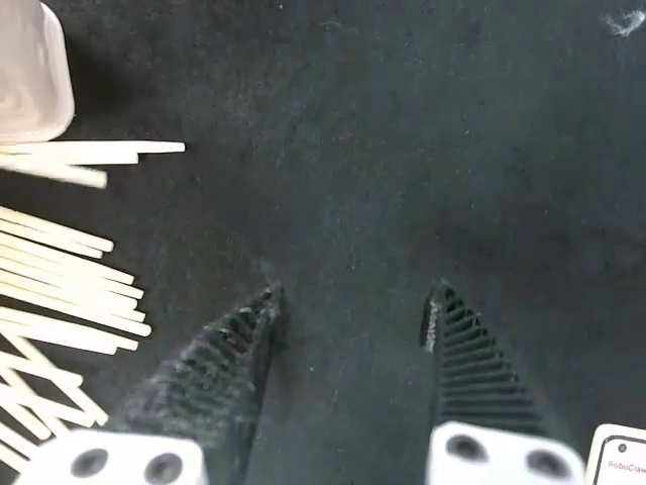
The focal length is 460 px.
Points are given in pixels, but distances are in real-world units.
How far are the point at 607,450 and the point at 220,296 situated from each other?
22.5cm

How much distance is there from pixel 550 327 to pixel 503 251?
4.9 cm

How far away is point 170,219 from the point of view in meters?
0.238

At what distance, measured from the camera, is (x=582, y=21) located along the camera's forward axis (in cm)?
24.9

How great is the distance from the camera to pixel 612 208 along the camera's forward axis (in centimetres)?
25.3

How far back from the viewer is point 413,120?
24.6cm

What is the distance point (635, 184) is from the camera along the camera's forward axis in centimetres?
25.3

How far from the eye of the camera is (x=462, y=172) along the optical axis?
24.8 centimetres

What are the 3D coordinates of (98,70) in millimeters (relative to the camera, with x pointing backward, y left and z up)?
(-234, 111, 84)

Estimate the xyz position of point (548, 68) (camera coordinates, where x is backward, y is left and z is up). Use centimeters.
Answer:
(-25.0, -12.5, 9.1)

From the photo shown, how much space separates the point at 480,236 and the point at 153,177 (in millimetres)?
176

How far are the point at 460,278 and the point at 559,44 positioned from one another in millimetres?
137

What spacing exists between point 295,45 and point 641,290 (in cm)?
23.1

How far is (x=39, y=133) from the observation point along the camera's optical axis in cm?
23.2

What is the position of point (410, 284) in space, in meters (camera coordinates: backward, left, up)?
(-0.246, -0.050, -0.026)

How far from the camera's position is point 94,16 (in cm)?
23.4

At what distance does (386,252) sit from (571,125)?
0.123 m

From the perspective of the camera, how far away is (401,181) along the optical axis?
0.246 metres
